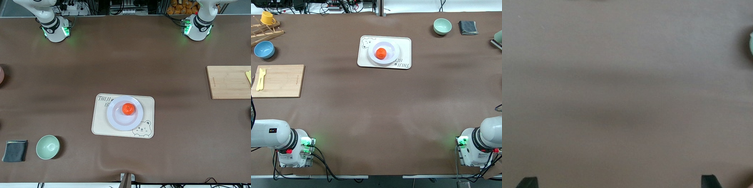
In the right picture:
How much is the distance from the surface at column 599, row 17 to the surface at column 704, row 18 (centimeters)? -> Roughly 21.2 cm in a straight line.
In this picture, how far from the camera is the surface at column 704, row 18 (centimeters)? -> Roughly 53.9 cm from the viewpoint.
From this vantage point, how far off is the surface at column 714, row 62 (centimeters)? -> 55.0 cm from the camera.
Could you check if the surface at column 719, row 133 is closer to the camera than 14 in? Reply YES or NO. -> NO
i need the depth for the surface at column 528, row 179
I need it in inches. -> The surface at column 528, row 179 sits about 5.7 in away.
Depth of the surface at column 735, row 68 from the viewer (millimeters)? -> Roughly 546 mm from the viewpoint.
